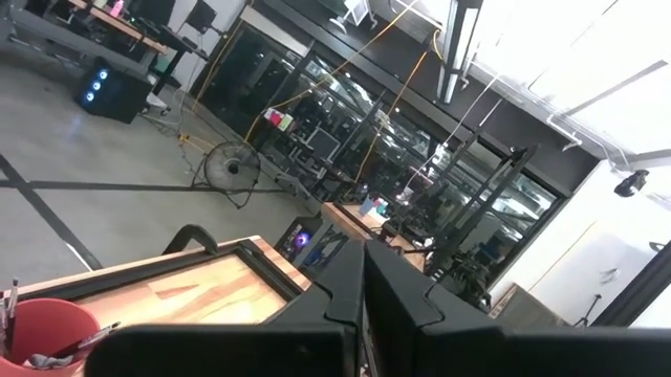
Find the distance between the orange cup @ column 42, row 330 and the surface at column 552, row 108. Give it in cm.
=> The distance is about 490.8 centimetres.
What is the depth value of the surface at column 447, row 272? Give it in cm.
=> 255.5 centimetres or so.
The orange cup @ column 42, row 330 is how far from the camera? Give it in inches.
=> 12.8 inches, roughly.
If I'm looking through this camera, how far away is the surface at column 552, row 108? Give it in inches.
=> 161.8 inches from the camera.
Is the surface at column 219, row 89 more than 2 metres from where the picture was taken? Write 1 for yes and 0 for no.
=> 1
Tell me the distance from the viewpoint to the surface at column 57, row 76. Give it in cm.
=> That's 331.5 centimetres.
